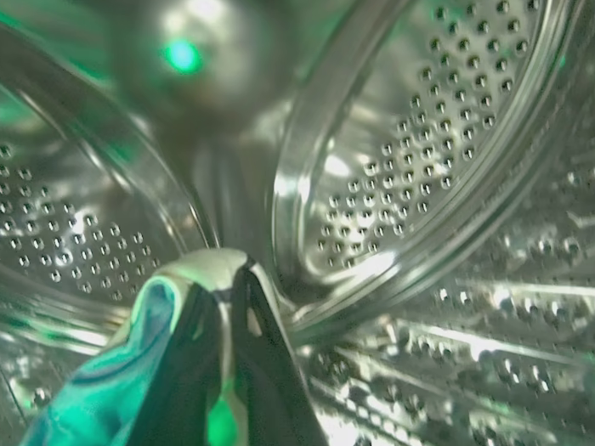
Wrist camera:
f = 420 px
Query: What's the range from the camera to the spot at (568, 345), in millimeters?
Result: about 268 millimeters
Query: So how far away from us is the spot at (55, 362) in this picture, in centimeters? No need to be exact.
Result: about 29 centimeters
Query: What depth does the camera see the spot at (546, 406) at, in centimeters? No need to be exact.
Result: about 26 centimeters
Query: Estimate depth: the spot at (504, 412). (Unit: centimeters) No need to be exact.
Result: about 28 centimeters
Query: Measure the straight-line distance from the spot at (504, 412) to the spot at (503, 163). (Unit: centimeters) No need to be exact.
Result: about 17 centimeters
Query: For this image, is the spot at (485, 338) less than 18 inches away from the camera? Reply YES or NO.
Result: YES
